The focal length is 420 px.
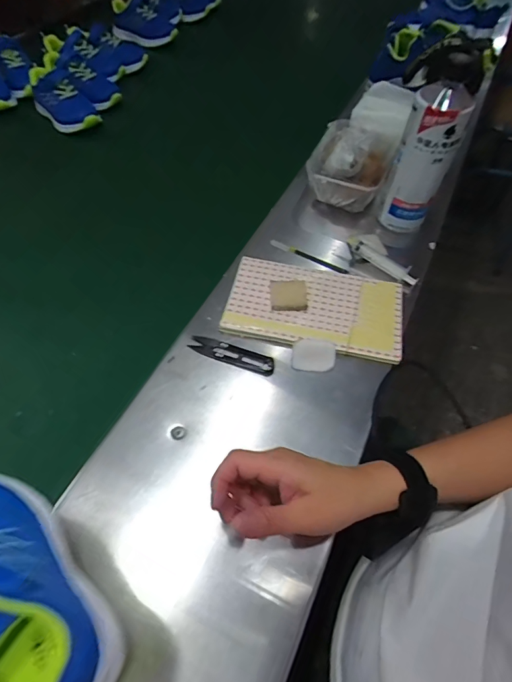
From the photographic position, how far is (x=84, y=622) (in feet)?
0.794

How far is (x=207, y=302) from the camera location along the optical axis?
1.749 feet

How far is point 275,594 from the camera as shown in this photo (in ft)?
1.154

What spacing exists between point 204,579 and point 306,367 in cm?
23.4

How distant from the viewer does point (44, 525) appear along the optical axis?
27.9 centimetres

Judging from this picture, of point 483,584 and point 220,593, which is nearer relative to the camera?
point 483,584

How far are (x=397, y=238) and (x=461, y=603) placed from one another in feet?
1.565

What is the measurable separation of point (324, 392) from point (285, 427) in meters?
0.061

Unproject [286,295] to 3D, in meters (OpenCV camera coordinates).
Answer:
(0.038, -0.057, 0.514)

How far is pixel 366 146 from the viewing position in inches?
24.29

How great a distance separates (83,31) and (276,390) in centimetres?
91.5

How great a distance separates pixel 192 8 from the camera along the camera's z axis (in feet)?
3.531

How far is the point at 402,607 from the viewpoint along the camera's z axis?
1.011 ft

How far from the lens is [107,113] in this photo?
80.5cm

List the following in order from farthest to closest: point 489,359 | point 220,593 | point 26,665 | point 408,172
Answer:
1. point 489,359
2. point 408,172
3. point 220,593
4. point 26,665

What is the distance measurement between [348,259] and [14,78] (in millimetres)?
779

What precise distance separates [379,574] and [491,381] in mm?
1178

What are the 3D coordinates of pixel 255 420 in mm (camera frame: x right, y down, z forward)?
(-1, 83, 435)

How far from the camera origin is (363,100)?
72.5cm

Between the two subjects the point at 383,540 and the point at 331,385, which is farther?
the point at 331,385

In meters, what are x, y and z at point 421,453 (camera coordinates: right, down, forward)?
(0.143, 0.097, 0.360)

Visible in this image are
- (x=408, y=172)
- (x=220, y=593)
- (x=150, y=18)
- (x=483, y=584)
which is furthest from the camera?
(x=150, y=18)

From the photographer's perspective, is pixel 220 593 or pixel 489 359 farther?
pixel 489 359
